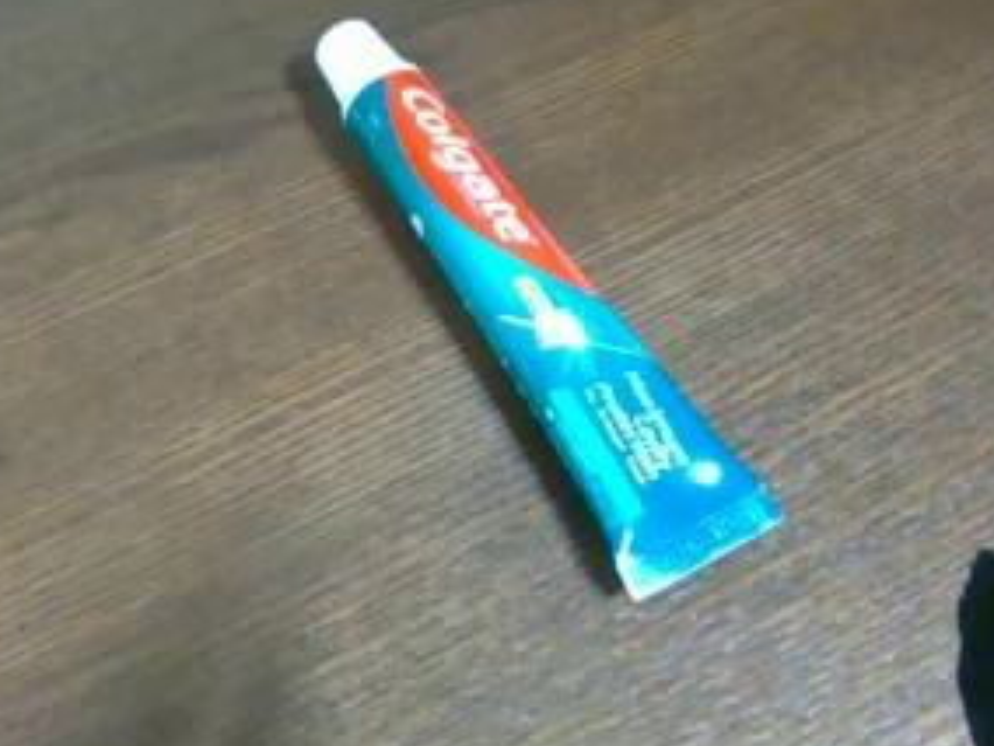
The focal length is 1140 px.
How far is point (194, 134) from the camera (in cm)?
28.3
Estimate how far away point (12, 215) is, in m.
0.27
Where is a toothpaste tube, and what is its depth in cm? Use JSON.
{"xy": [677, 495], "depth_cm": 20.9}
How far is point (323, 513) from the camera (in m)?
0.22
